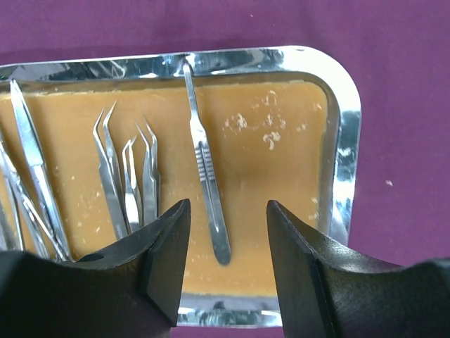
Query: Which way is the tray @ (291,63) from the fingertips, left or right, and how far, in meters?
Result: Right by 0.033 m.
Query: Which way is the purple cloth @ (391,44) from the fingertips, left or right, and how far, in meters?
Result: Right by 0.087 m.
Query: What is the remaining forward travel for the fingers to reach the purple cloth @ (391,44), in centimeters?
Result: 6.5 cm.
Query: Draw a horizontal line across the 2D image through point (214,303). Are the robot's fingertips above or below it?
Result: Above.
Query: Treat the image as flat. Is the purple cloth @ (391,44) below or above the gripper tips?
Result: Above.
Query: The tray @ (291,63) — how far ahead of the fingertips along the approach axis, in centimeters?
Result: 5.4 cm.
